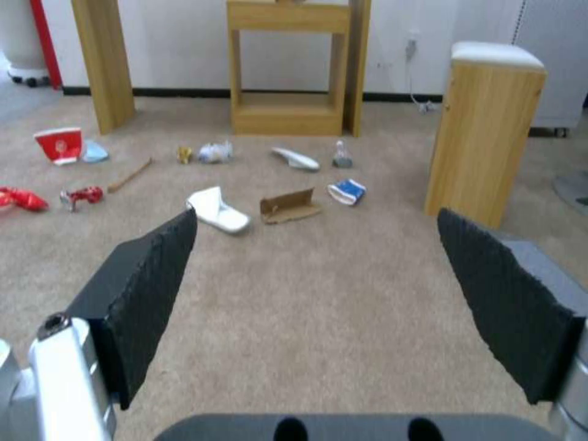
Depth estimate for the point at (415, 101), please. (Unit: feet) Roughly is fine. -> ~7ft
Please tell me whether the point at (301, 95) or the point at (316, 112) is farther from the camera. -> the point at (301, 95)
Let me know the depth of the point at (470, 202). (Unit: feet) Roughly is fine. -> ~3ft
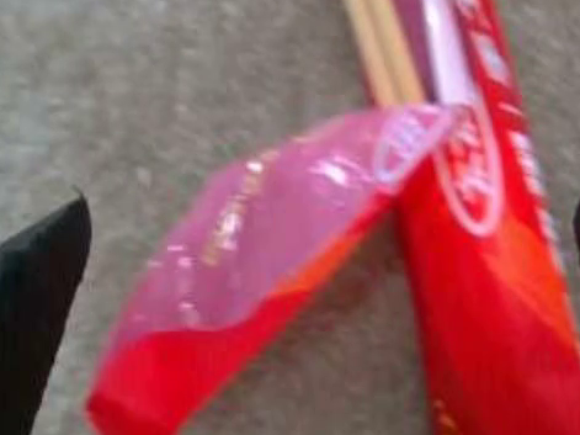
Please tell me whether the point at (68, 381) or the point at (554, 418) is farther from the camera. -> the point at (68, 381)
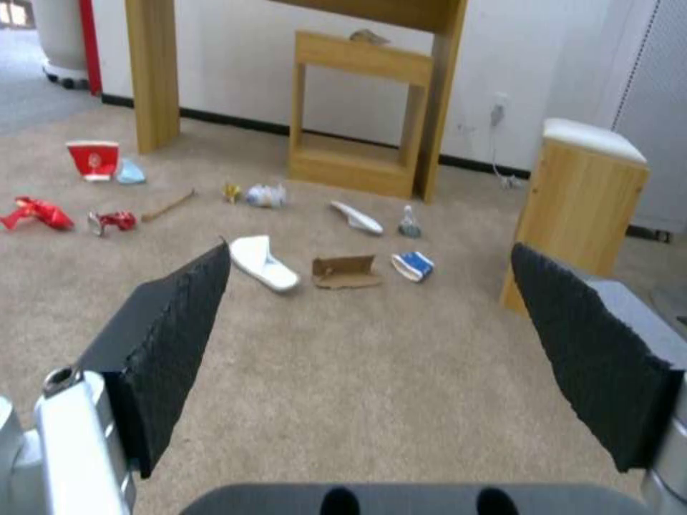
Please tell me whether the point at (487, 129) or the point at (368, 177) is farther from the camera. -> the point at (487, 129)
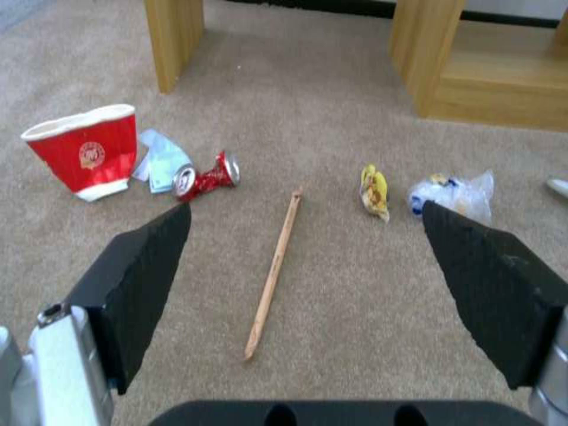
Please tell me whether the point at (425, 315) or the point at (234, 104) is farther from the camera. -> the point at (234, 104)
